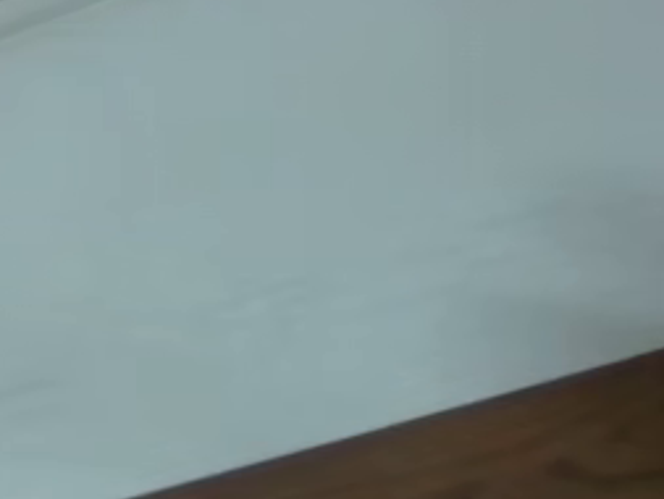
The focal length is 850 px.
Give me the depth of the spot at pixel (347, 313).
Roughly 21.5 in.
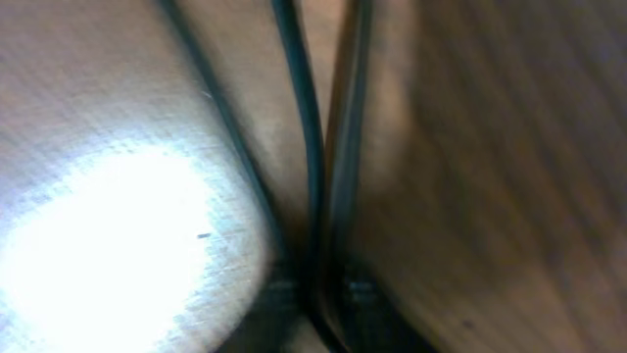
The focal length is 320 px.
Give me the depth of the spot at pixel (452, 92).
Roughly 3.7 in.
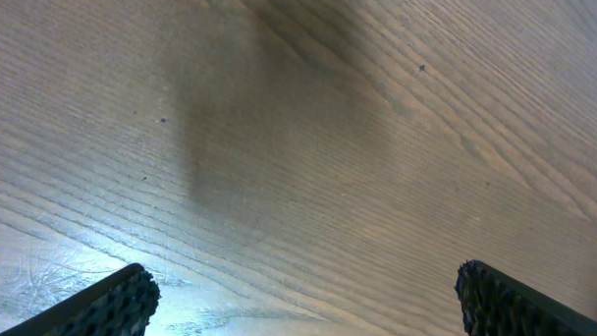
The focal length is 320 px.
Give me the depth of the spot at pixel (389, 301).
Roughly 10.6 in.
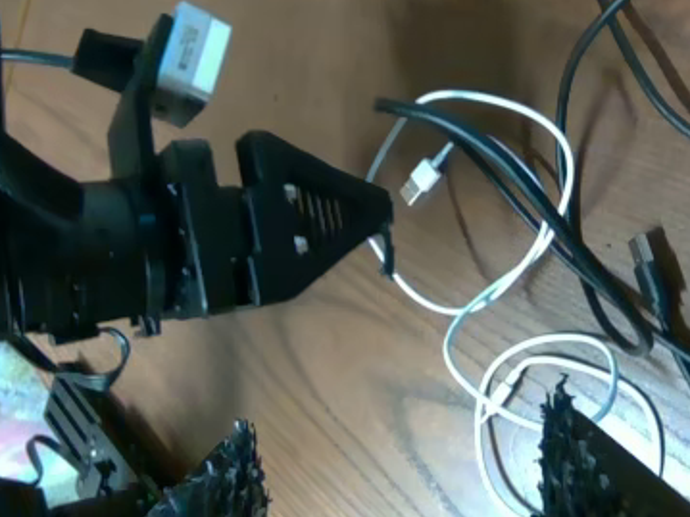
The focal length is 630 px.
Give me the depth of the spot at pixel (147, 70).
Roughly 9.8 in.
